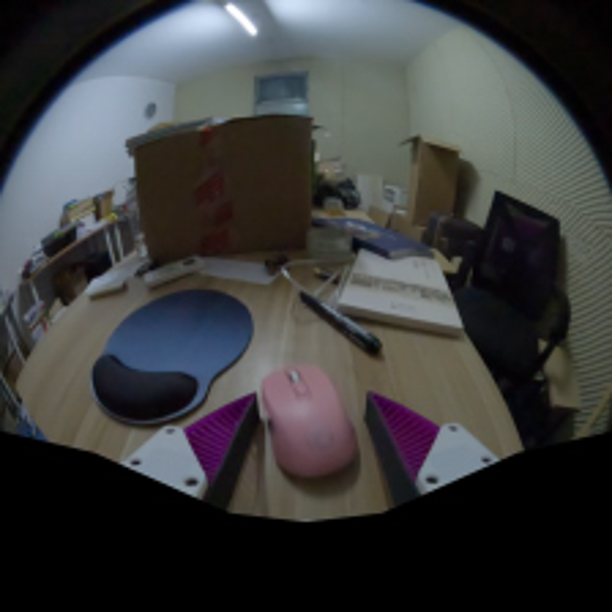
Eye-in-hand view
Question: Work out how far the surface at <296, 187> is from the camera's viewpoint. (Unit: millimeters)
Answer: 458

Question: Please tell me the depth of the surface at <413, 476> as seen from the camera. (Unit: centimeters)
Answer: 6.4

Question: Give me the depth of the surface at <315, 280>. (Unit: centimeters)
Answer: 40.3

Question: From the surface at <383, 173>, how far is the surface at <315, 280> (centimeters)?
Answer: 350.4

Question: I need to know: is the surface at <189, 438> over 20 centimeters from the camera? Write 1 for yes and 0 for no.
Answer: 0

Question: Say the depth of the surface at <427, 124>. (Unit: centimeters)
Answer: 199.1

